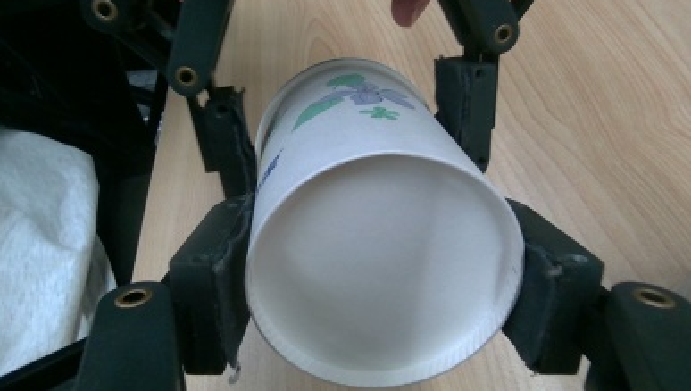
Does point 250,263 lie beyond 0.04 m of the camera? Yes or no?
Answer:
yes
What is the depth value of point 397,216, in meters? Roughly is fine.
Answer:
0.07 m
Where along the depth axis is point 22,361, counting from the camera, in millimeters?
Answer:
185 mm
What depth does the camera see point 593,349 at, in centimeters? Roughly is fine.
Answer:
7 cm
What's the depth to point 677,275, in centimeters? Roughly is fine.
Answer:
16 cm
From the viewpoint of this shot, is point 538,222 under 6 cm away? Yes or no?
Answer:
no
